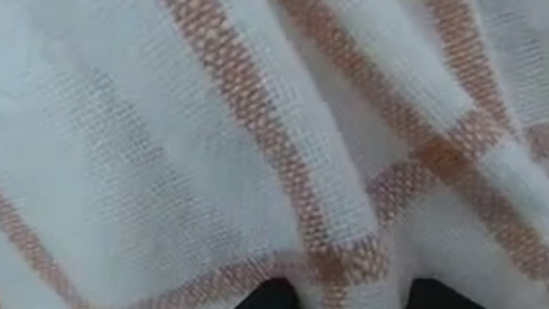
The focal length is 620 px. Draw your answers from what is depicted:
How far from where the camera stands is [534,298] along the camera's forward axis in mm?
101

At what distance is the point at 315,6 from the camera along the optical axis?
100 millimetres

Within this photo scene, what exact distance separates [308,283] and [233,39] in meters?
0.040

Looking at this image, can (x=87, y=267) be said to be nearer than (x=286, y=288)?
No

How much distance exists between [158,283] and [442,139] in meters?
0.058

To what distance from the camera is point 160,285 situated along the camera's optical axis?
0.379 ft

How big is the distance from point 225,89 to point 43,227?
0.162ft

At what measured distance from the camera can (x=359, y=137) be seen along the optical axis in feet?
0.335

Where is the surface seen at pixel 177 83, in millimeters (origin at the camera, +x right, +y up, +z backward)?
(-16, 11, -103)

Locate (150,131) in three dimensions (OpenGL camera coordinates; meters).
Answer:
(-0.021, 0.004, -0.108)

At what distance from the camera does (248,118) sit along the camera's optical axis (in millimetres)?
99

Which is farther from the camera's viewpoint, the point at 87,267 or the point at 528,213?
the point at 87,267

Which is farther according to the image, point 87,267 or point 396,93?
point 87,267

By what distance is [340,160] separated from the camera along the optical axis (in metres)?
0.097

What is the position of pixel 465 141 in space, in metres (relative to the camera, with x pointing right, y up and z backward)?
(0.031, 0.002, -0.098)

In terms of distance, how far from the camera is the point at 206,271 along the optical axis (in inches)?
4.37

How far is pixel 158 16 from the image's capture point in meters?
0.101

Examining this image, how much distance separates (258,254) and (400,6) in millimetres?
47

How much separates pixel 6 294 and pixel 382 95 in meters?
0.088

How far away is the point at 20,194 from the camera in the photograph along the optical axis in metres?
0.121
